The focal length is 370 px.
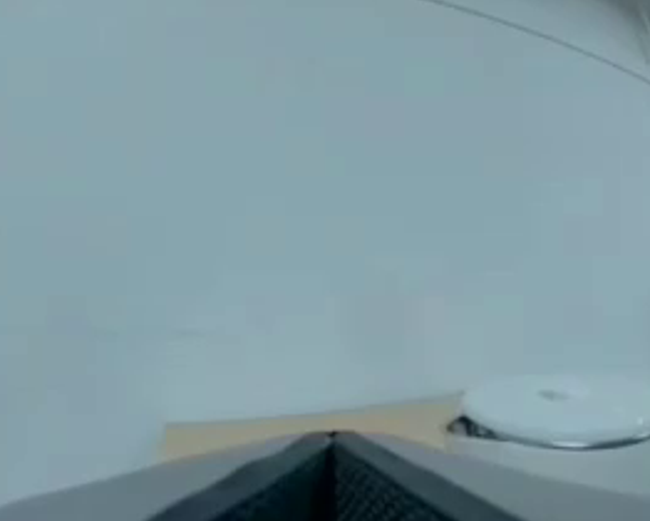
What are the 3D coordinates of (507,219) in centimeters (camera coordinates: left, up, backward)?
(-57.7, 12.8, -110.8)

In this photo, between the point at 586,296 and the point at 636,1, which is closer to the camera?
the point at 586,296

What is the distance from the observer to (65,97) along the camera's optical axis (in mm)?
797

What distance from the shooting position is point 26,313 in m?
0.739

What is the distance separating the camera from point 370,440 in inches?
4.02

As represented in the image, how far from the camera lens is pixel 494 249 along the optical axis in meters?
1.086

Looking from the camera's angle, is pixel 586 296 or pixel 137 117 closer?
pixel 137 117

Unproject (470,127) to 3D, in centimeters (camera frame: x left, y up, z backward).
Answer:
(-46.1, 42.1, -110.2)

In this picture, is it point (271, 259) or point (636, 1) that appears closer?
point (271, 259)

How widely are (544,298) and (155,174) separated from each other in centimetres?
121.7

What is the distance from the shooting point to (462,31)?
1139 millimetres

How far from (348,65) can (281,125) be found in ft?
0.941

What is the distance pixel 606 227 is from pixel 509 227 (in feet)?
1.733

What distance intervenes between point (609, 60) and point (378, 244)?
1.555 metres

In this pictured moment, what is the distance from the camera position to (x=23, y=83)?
0.766 meters

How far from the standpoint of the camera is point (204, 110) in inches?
35.07

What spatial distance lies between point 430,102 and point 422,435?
92.7cm

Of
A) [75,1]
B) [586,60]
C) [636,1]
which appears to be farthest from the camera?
[636,1]

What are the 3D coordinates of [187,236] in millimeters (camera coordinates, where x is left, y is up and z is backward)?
(327, 55, -857)

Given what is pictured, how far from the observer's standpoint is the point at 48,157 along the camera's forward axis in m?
0.777

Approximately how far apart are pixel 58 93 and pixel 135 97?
210mm

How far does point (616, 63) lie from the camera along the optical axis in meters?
1.400

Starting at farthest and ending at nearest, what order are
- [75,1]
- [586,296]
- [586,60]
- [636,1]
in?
[636,1] > [586,60] > [586,296] > [75,1]
